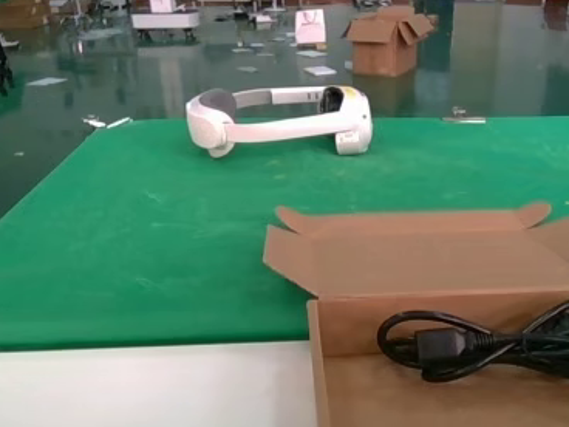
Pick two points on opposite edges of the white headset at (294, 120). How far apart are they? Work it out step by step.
True size ≈ 24.7 cm
Endpoints: (188, 123), (372, 119)
Apparent size = √((372 - 188)² + (123 - 119)²) = 184 px
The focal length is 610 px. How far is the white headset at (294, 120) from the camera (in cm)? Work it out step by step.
Depth = focal length · true size / apparent size = 610 · 24.7 / 184 = 81.9 cm
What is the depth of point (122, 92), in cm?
384.5
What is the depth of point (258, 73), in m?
4.289
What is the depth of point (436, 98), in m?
3.759
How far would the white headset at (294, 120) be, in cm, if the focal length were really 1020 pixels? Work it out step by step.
Depth = focal length · true size / apparent size = 1020 · 24.7 / 184 = 136.9 cm
